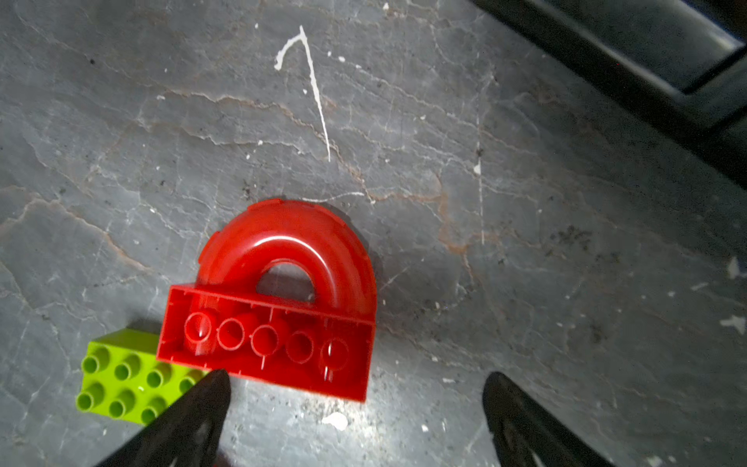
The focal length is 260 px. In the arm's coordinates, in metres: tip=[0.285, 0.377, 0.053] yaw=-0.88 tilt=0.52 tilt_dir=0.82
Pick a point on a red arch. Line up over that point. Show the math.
Red arch: at (283, 283)
Spot straight below the gripper: (358, 356)
Offset right in the image: about -0.042 m
Offset up in the image: about 0.028 m
Image right, in the arm's axes = (cos(yaw), sin(yaw)) = (cos(-0.88), sin(-0.88)) = (0.637, -0.771)
Image up, in the arm's axes = (-sin(yaw), cos(yaw)) = (0.771, 0.637)
Move = offset right * image right + offset up * image up = -0.042 * (0.637, -0.771) + 0.028 * (0.771, 0.637) = (-0.005, 0.050) m
Target = tip + move = (0.285, 0.377) + (-0.005, 0.050) = (0.280, 0.427) m
Length of the move = sqrt((-0.005)^2 + 0.050^2) = 0.050 m
Already lined up (within 0.02 m)? 0.050 >= 0.02, so no
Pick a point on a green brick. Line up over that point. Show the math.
Green brick: at (121, 376)
Spot straight below the gripper: (358, 356)
Offset right in the image: about -0.113 m
Offset up in the image: about -0.011 m
Image right, in the arm's axes = (cos(yaw), sin(yaw)) = (cos(-0.88), sin(-0.88)) = (0.637, -0.771)
Image up, in the arm's axes = (-sin(yaw), cos(yaw)) = (0.771, 0.637)
Move = offset right * image right + offset up * image up = -0.113 * (0.637, -0.771) + (-0.011) * (0.771, 0.637) = (-0.080, 0.080) m
Target = tip + move = (0.285, 0.377) + (-0.080, 0.080) = (0.205, 0.457) m
Length of the move = sqrt((-0.080)^2 + 0.080^2) = 0.113 m
Already lined up (within 0.02 m)? 0.113 >= 0.02, so no
